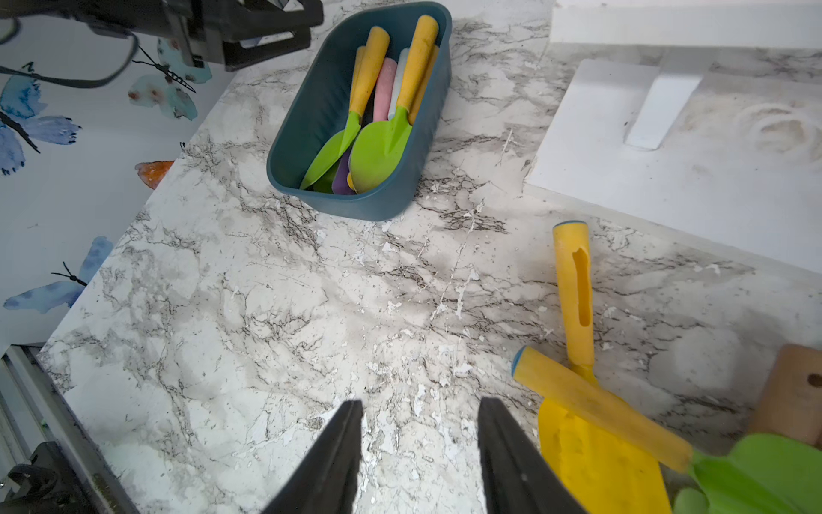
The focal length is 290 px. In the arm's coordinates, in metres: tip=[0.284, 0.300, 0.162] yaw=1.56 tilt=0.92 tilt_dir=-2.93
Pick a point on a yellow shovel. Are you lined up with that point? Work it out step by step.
Yellow shovel: pixel (574, 290)
Spot straight below the gripper: (467, 407)
Gap right in the picture ≈ 0.088 m
Gap up in the picture ≈ 0.075 m
Picture right, in the arm's axes = (cos(yaw), sin(yaw)) = (cos(1.56), sin(1.56)) = (0.011, 1.000)
Picture up, in the arm's axes = (-sin(yaw), cos(yaw)) = (-1.000, 0.011)
Move = gap right × picture right + gap up × picture up = 0.088 × (0.011, 1.000) + 0.075 × (-1.000, 0.011) = (-0.074, 0.089) m
New position = tip + move = (0.284, 0.300) + (-0.074, 0.089) = (0.210, 0.389) m
Length of the move = √((-0.074)² + 0.089²) = 0.116 m
Lined up (within 0.02 m)? 0.116 ≥ 0.02, so no
